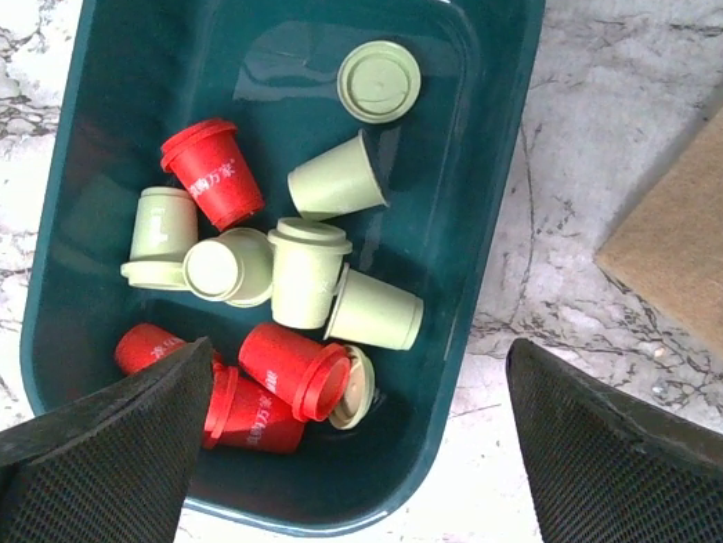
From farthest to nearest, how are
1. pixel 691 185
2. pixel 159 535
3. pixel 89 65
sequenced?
pixel 691 185
pixel 89 65
pixel 159 535

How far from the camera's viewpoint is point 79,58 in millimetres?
203

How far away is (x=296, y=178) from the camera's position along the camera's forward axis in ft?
0.766

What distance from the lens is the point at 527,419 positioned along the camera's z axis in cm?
12.9

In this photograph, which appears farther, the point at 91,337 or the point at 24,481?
the point at 91,337

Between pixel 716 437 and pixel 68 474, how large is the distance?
0.098m

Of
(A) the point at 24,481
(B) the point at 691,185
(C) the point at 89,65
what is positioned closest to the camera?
(A) the point at 24,481

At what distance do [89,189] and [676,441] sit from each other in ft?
0.716

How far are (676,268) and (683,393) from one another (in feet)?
0.193

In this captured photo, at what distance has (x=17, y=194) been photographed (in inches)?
10.95

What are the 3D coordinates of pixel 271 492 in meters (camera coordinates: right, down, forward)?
(-0.035, 0.087, 0.210)

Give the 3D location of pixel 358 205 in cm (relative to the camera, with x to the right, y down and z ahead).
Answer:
(-0.1, -2.8, 23.0)

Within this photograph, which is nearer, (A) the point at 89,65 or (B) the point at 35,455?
(B) the point at 35,455

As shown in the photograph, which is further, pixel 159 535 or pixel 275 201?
pixel 275 201

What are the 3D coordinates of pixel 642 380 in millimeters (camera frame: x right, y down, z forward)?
(129, 50, 244)

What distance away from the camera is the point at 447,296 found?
0.220 meters

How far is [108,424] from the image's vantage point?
8.9cm

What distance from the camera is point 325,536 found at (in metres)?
0.192

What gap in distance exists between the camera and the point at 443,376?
189 mm

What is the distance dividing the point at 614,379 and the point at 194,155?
8.35 inches

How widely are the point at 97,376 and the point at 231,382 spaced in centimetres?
6.2

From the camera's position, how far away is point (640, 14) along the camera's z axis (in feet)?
0.797

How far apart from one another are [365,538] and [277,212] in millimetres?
164
